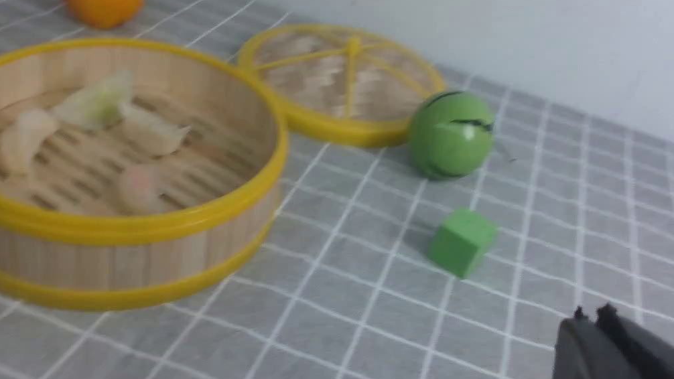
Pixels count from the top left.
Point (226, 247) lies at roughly 0.396 m from the camera.
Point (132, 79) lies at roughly 0.513 m from the camera.
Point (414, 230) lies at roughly 0.496 m from the camera.
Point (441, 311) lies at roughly 0.428 m from the camera.
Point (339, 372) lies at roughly 0.368 m from the camera.
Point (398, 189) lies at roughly 0.537 m from the camera.
